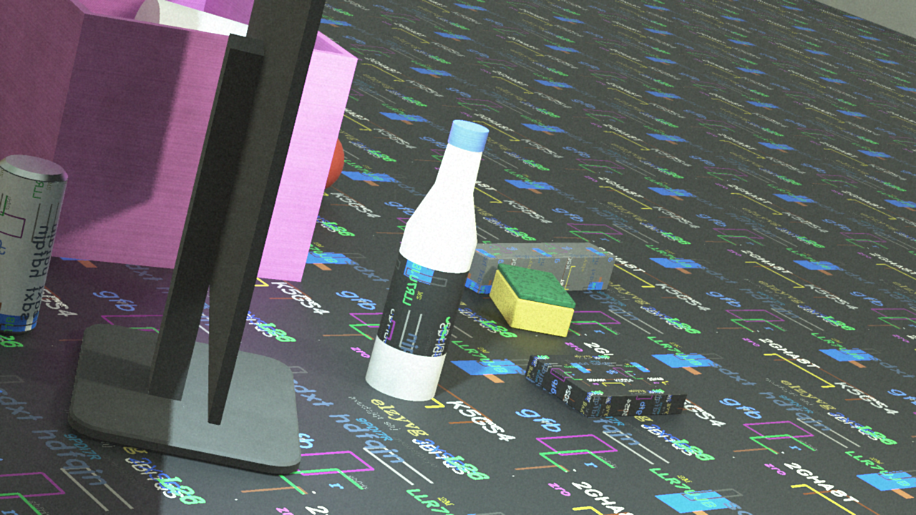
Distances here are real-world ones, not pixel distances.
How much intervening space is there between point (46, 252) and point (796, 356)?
34.09 inches

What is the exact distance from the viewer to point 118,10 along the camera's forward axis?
209.4 cm

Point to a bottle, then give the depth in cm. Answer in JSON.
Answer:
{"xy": [430, 275], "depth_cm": 161.8}

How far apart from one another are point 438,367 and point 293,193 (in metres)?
0.27

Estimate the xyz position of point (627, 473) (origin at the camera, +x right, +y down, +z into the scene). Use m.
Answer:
(0.138, 0.176, 1.622)

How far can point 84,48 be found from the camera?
1702 mm

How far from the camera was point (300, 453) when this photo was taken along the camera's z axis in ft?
4.78

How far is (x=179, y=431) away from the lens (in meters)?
1.43

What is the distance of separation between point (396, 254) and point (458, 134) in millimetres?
458

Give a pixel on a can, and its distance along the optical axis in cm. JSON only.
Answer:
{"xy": [26, 236], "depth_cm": 152.3}

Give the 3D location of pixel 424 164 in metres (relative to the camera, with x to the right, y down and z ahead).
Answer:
(-0.042, -0.115, 2.459)

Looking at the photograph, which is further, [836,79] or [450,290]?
[836,79]

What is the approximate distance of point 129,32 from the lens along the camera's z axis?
5.624ft

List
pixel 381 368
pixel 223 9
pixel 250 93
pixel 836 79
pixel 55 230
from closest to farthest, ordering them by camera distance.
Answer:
pixel 250 93
pixel 55 230
pixel 381 368
pixel 223 9
pixel 836 79

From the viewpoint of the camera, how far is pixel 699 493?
162.1 cm

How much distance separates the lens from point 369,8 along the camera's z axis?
345.2 cm

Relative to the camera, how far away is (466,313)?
1919 millimetres

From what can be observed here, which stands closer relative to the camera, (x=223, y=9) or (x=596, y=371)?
(x=596, y=371)

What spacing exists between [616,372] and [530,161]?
86.6 centimetres
